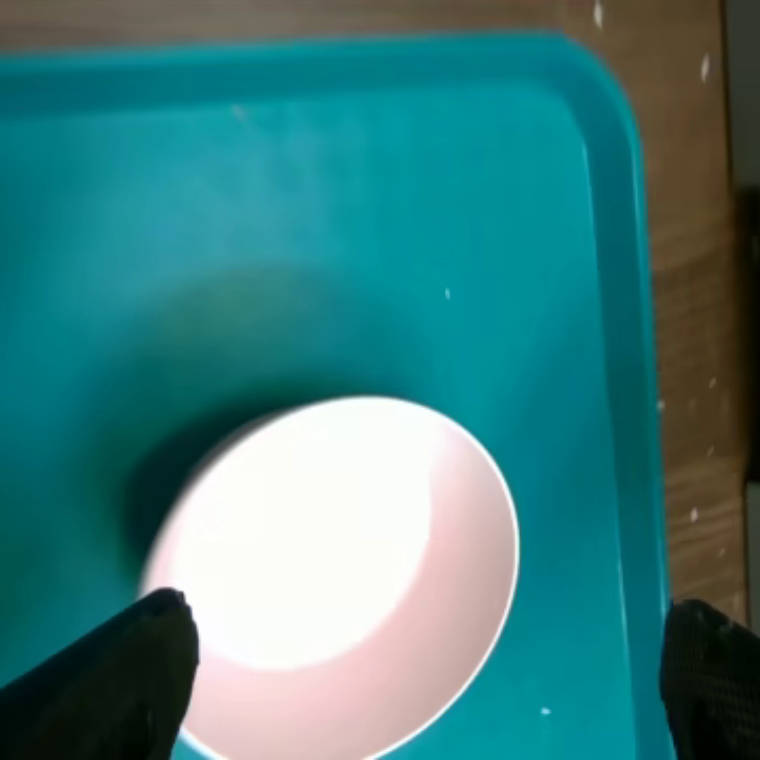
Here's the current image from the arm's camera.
<question>Compared with the jaws, is the teal tray seen at (106,252) on the left or the right? Answer in JSON.</question>
<answer>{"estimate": "left"}</answer>
<question>How far back from the lens is the teal tray seen at (106,252)? (Unit: inches) A rough figure will do. Answer in JSON.</question>
<answer>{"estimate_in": 8}</answer>
<question>Looking at the image, is the white bowl seen at (336,547) situated on the gripper's left or right? Answer in JSON.</question>
<answer>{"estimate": "left"}</answer>
<question>How much does the wrist need to advance for the fingertips to be even with the white bowl seen at (336,547)? (Unit: inches) A rough figure will do. Answer in JSON.</question>
<answer>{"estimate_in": 5}</answer>
